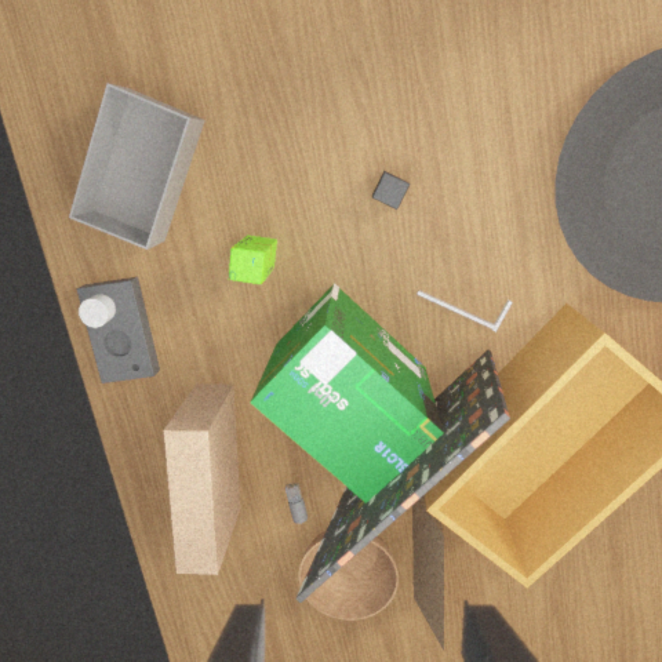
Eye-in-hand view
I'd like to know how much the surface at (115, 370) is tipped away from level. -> 0°.
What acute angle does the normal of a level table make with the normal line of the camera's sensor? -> 16°.
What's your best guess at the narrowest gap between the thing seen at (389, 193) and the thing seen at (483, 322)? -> 6.8 cm.
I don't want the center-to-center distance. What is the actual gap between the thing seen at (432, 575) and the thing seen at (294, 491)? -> 9.4 cm.
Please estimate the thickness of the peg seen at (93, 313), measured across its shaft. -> 2.3 cm.
